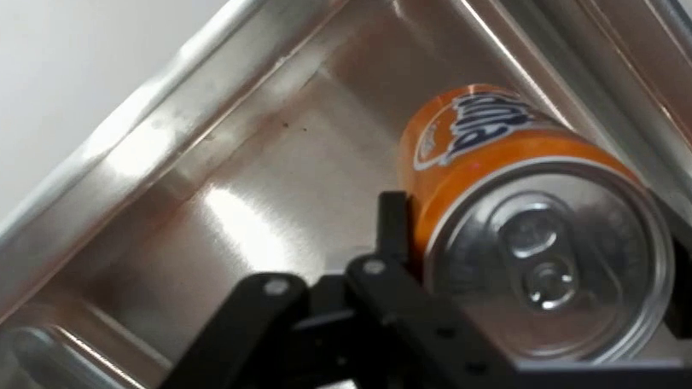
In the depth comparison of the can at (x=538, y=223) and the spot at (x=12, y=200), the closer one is the can at (x=538, y=223).
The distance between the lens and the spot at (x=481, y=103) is 19.1 cm.
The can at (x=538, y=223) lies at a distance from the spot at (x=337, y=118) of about 27.8 cm.
